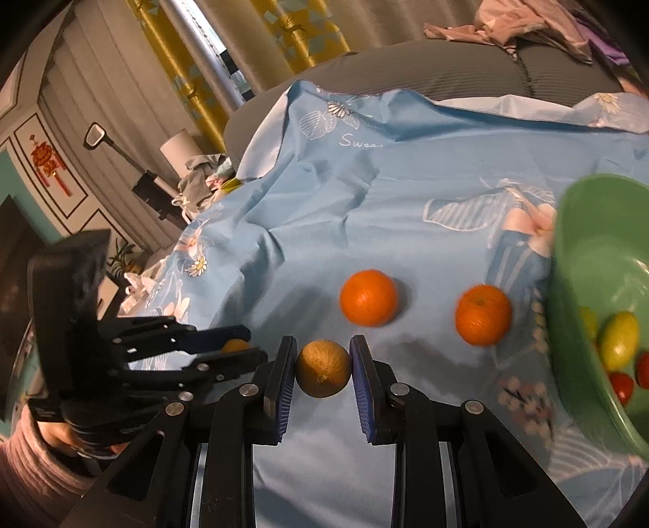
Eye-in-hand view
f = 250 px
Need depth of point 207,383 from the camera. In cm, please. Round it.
The range from the camera to point 207,383 is 13 cm.
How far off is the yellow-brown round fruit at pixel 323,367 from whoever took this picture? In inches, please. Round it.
Along the camera's viewing axis, the yellow-brown round fruit at pixel 323,367 is 4 in out.
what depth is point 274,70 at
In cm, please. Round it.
The distance between the lens and point 274,70 is 71 cm.
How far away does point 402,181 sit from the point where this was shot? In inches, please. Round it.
Relative to the camera, point 402,181 sits at a depth of 12 in.
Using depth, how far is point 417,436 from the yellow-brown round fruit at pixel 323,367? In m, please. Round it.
Between point 417,436 and the yellow-brown round fruit at pixel 323,367, the distance is 0.06 m.
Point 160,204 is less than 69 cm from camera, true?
no
